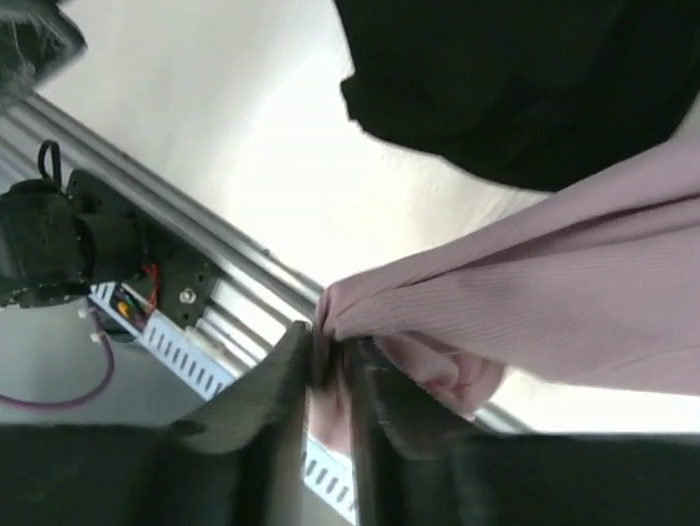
(1) Pixel x=161, y=270: less than 800 millimeters from camera?
[a] Yes
[b] No
Solution: a
(2) Pixel x=9, y=263: less than 500 millimeters from camera?
[a] No
[b] Yes
Solution: b
(3) Pixel x=366, y=89: less than 700 millimeters from camera?
[a] No
[b] Yes
Solution: b
(4) Pixel x=18, y=295: less than 600 millimeters from camera?
[a] Yes
[b] No
Solution: a
